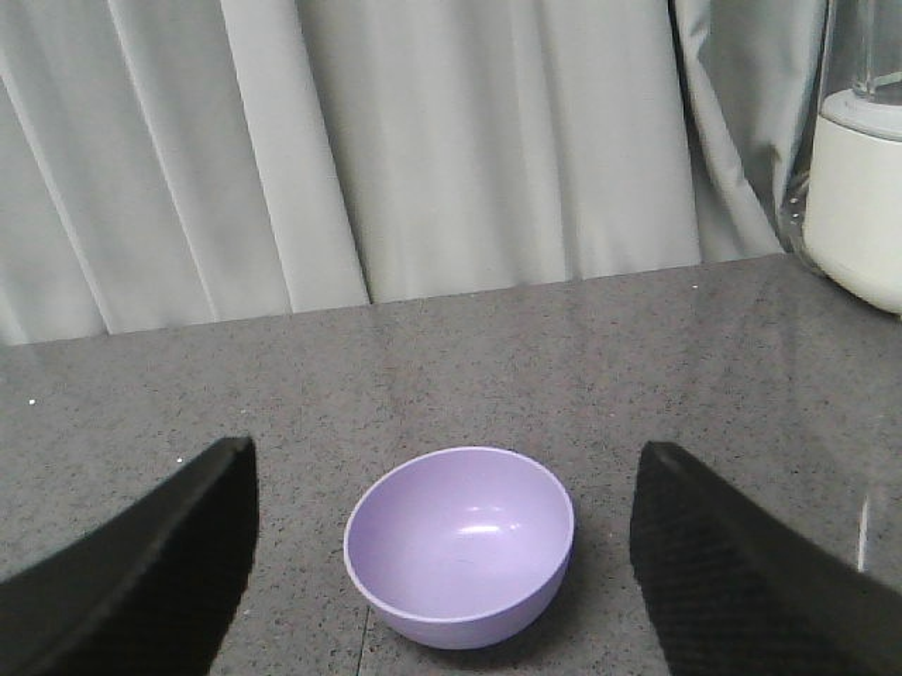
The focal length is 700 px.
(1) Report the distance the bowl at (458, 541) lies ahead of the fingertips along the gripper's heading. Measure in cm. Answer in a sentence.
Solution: The along-axis distance from the fingertips to the bowl at (458, 541) works out to 26.5 centimetres.
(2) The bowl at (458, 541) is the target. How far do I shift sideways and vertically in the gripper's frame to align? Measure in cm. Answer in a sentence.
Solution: It's 0.8 centimetres to the right and 22.4 centimetres down in the gripper's frame.
